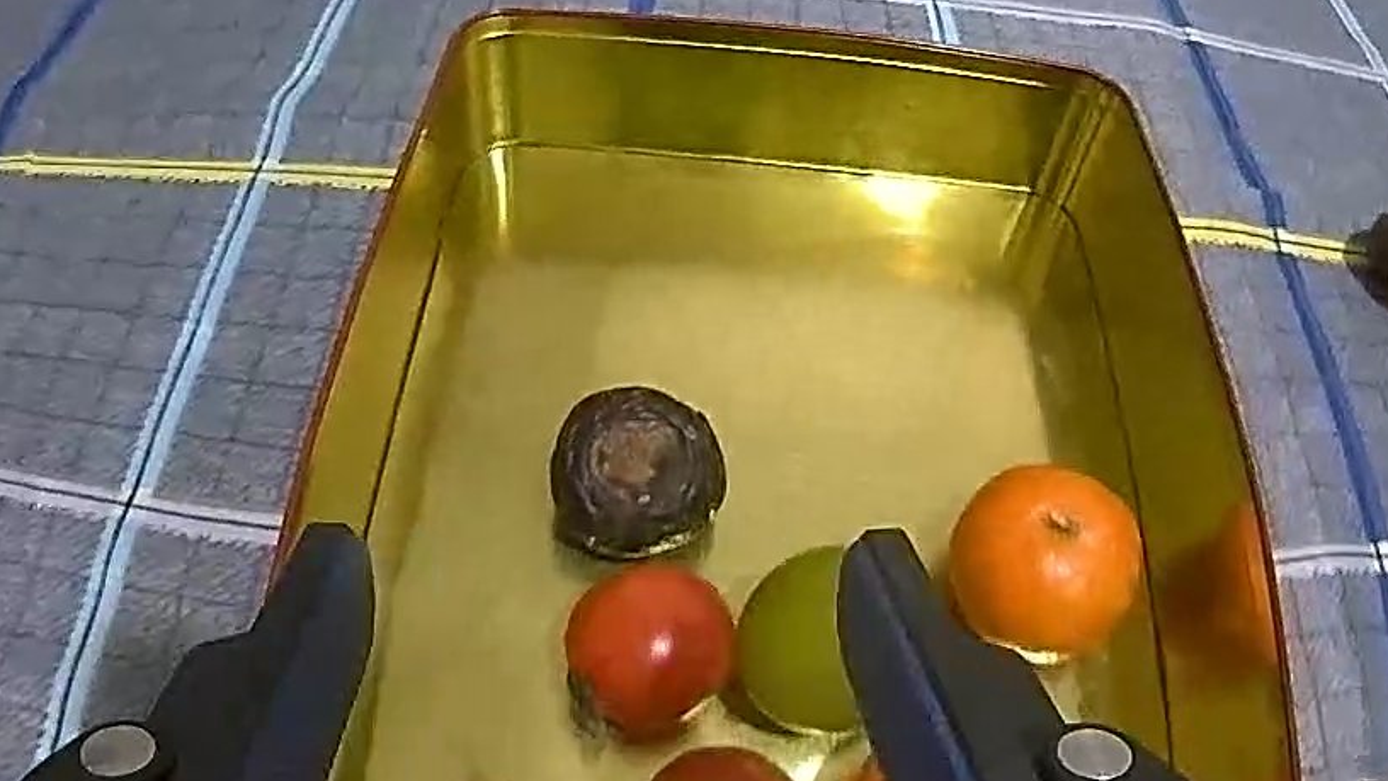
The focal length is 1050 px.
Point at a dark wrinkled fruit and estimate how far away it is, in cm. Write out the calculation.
Position in the image: (640, 472)
Edges: (550, 474), (725, 474)
Size in the image = 725 − 550 = 175 px
True size ≈ 3.5 cm
Depth = focal length × true size / size in the image = 1050 × 3.5 / 175 = 21.0 cm
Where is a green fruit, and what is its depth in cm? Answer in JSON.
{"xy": [802, 638], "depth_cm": 17.3}
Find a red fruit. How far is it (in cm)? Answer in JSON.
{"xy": [652, 650], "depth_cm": 17.7}
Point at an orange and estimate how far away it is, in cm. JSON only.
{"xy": [1048, 557], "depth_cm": 18.1}
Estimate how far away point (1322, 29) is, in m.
0.36
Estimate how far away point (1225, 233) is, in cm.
27.8
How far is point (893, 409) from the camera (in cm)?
24.1
